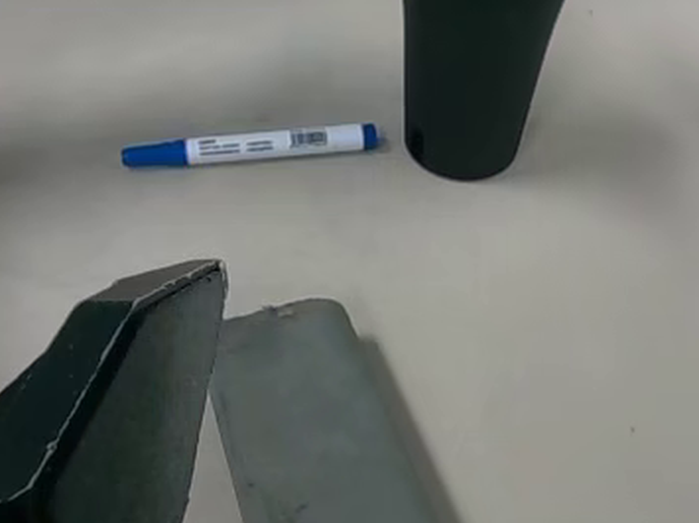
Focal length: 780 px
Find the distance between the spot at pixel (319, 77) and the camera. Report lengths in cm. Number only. 41.7
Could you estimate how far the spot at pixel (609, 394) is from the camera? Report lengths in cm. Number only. 29.4
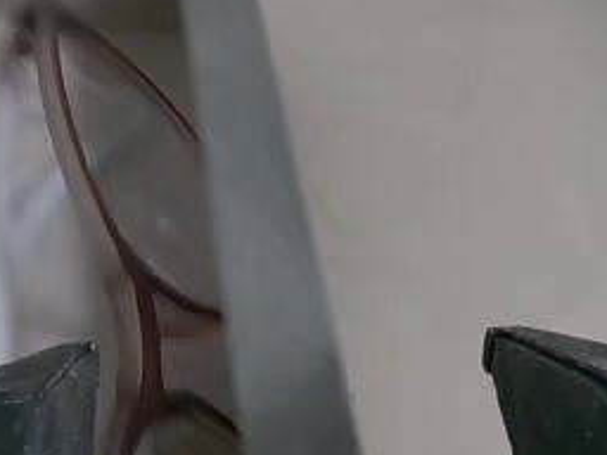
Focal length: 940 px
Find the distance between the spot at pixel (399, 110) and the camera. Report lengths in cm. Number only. 21.2
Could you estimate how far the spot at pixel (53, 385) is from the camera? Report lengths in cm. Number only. 8.1
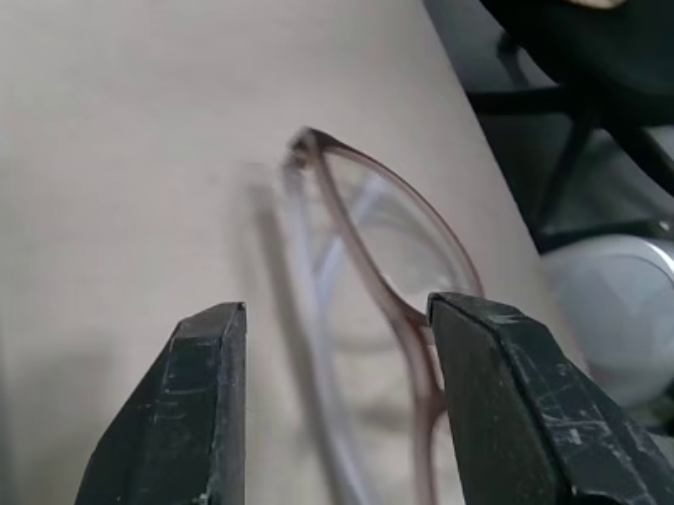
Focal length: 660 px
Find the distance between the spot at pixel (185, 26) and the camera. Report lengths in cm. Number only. 21.3
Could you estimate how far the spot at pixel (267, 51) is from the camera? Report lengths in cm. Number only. 21.5
